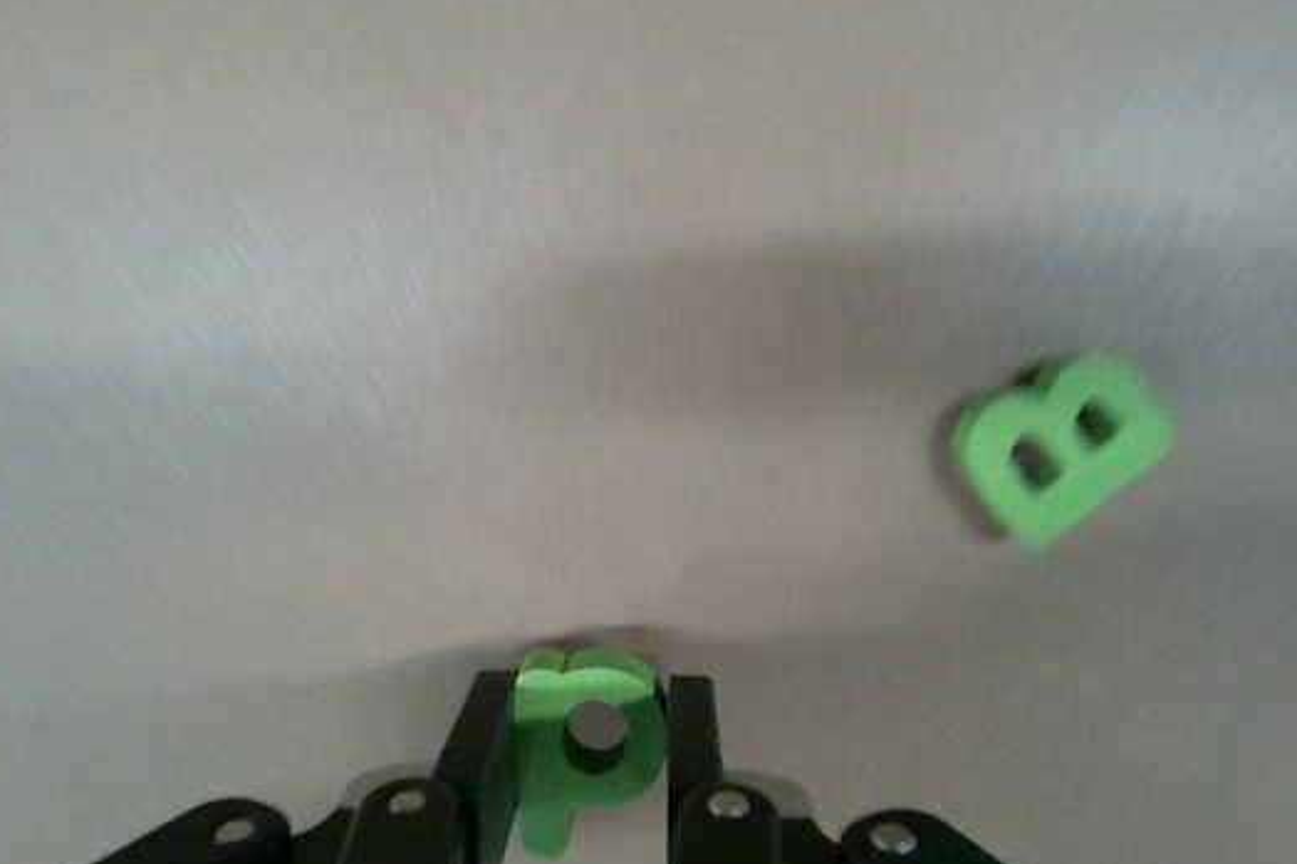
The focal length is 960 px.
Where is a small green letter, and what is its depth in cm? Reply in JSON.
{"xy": [1048, 449], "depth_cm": 16.1}
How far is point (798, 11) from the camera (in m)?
0.162
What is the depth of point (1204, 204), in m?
0.163
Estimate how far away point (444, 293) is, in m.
0.167
